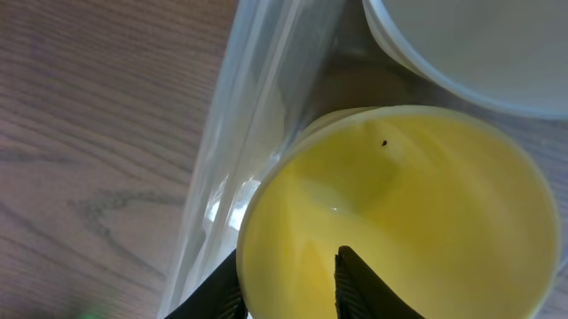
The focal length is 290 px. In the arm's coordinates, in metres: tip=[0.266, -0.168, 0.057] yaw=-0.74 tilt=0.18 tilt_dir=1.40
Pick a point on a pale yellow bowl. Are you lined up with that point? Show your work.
Pale yellow bowl: at (366, 185)
Where the gripper would land: (296, 184)
Offset right in the image ≈ 0.034 m
Offset up in the image ≈ 0.007 m
Image right, in the arm's axes = (cos(yaw), sin(yaw)) = (cos(-0.74), sin(-0.74)) = (0.738, -0.674)
Image up, in the arm's axes = (-sin(yaw), cos(yaw)) = (0.674, 0.738)
Move = offset right × image right + offset up × image up = 0.034 × (0.738, -0.674) + 0.007 × (0.674, 0.738) = (0.030, -0.018) m
New position = tip + move = (0.266, -0.168) + (0.030, -0.018) = (0.296, -0.186) m
Distance to move = √(0.030² + (-0.018)²) = 0.035 m
Lined up (within 0.02 m)? 0.035 ≥ 0.02, so no
